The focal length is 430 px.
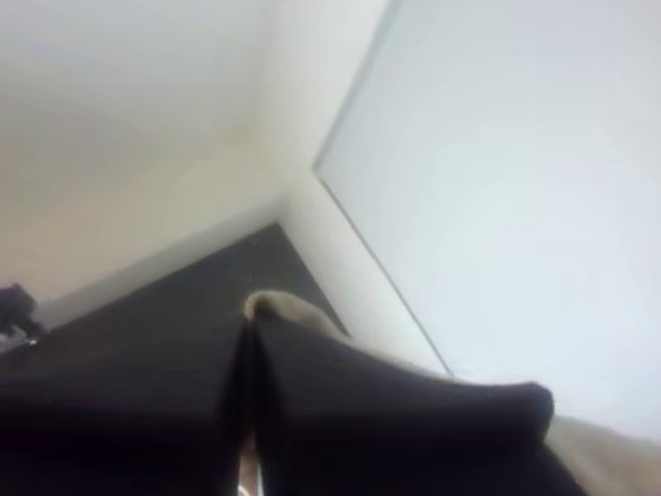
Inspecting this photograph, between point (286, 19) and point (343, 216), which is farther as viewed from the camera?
point (343, 216)

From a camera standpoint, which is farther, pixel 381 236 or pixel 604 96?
pixel 381 236

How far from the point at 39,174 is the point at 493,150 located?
138.4 centimetres

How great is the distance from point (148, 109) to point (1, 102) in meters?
0.503

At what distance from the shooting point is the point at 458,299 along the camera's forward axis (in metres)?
1.251

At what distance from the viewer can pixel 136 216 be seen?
1509mm

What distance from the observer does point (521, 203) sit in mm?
907

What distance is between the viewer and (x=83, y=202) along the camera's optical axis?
1446 mm

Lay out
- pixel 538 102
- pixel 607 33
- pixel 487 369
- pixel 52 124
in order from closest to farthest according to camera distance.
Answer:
pixel 607 33, pixel 538 102, pixel 52 124, pixel 487 369

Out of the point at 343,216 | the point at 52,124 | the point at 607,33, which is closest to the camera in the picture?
the point at 607,33

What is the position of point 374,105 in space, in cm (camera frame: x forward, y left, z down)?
(112.0, -12.5, -37.8)

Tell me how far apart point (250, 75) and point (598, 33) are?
3.872ft

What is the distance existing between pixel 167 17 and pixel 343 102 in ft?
1.870

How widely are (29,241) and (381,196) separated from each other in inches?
50.39

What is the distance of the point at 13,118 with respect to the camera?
3.166 feet

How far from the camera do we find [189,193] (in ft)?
5.239

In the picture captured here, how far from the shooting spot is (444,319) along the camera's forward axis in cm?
135.1

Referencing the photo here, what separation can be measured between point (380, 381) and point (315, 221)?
1662 millimetres

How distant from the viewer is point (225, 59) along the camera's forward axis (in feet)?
4.277

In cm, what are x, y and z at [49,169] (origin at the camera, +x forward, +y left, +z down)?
(122.7, 94.3, -25.4)

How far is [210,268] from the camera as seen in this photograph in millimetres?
1854

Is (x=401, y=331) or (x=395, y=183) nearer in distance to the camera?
(x=395, y=183)

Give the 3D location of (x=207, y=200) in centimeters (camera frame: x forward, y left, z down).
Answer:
(161.6, 47.2, -18.3)
